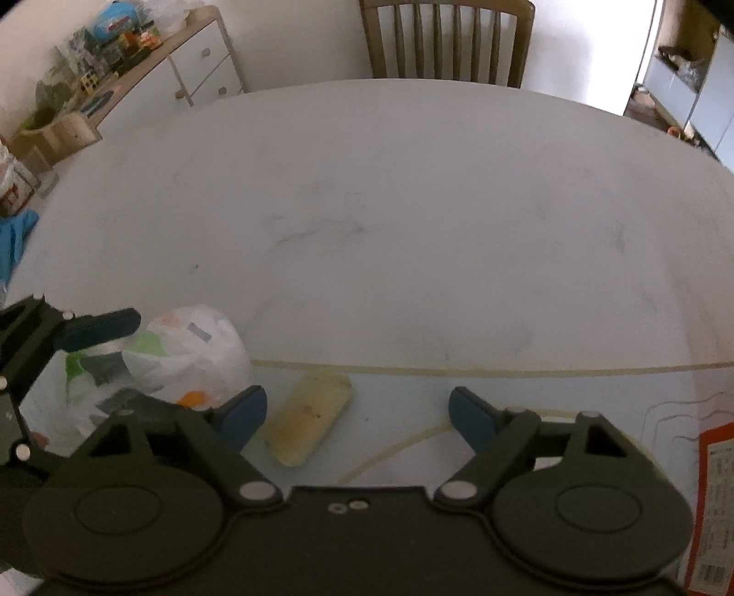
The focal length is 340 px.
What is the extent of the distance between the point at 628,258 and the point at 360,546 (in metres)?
0.24

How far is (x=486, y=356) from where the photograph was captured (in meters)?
0.17

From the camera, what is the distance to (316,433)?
15.0 cm

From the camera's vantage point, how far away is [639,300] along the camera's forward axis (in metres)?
0.17

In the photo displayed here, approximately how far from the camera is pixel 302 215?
0.742 ft

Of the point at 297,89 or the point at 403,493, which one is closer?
the point at 403,493

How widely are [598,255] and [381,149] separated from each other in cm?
18.0

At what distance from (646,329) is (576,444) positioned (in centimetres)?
16.1

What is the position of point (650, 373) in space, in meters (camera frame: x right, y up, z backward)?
(0.176, -0.036, -0.148)

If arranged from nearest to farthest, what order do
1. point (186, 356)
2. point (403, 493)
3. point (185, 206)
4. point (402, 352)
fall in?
point (403, 493), point (186, 356), point (402, 352), point (185, 206)

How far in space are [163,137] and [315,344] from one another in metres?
0.33

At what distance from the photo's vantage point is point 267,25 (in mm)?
699

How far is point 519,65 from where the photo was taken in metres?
0.68

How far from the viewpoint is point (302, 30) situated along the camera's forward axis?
28.30 inches

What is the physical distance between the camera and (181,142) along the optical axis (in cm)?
30.2

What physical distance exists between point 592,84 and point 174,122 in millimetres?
1173

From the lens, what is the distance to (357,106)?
28.0 cm

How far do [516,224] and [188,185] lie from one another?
0.27m

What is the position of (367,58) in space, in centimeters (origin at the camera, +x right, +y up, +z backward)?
(2.4, 74.8, -80.4)

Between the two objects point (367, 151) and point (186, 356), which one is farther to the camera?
point (367, 151)

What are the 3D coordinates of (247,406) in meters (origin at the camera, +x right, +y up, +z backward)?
(-0.040, -0.034, -0.115)

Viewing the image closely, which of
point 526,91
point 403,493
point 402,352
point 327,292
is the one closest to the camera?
point 403,493

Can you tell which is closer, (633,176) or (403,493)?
(403,493)
